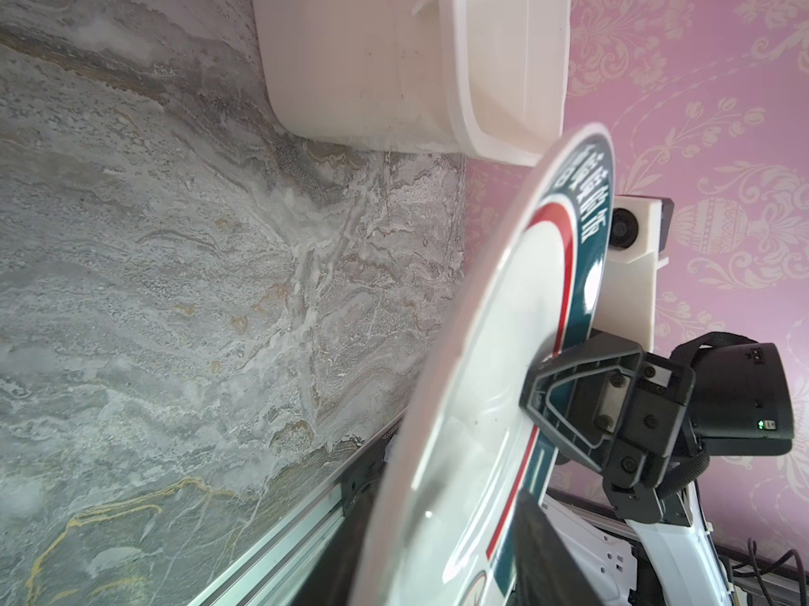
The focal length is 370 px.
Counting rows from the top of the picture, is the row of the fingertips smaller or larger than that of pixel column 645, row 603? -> smaller
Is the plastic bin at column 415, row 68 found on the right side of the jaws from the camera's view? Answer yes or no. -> no
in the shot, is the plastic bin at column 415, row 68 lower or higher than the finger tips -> higher
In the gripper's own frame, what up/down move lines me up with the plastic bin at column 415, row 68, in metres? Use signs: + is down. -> -0.107
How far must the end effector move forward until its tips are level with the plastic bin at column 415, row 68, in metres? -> 0.191
